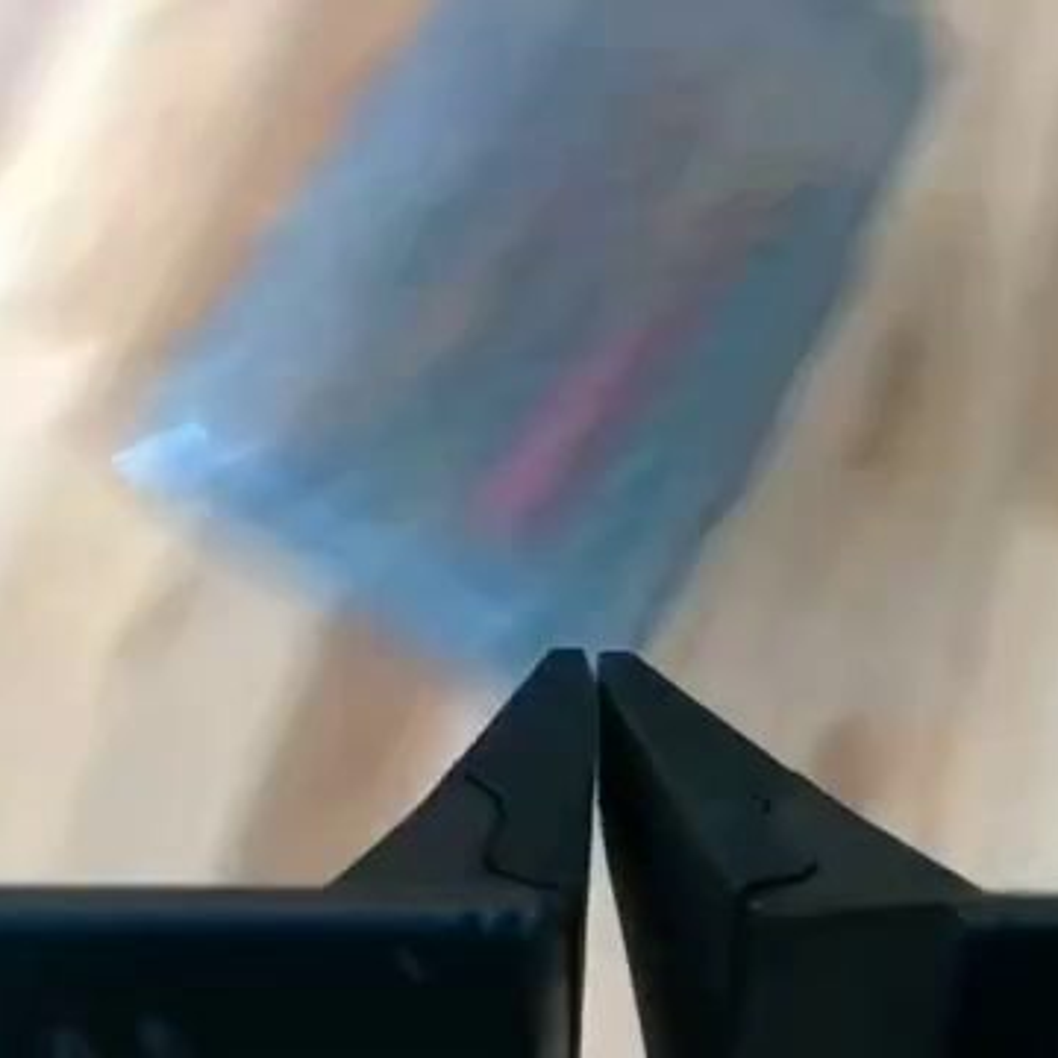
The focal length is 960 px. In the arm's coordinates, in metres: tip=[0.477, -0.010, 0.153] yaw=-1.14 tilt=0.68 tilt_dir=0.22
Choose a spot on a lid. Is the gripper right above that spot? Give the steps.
Lid: at (571, 442)
Spot straight below the gripper: (471, 782)
Gap right in the picture ≈ 0.018 m
Gap up in the picture ≈ 0.075 m
Picture right, in the arm's axes = (cos(yaw), sin(yaw)) = (cos(-1.14), sin(-1.14)) = (0.418, -0.909)
Picture up, in the arm's axes = (-sin(yaw), cos(yaw)) = (0.909, 0.418)
Move = gap right × picture right + gap up × picture up = 0.018 × (0.418, -0.909) + 0.075 × (0.909, 0.418) = (0.076, 0.015) m
Goal = tip + move = (0.477, -0.010) + (0.076, 0.015) = (0.553, 0.005) m
Length of the move = √(0.076² + 0.015²) = 0.077 m
Lined up (within 0.02 m)? 0.077 ≥ 0.02, so no
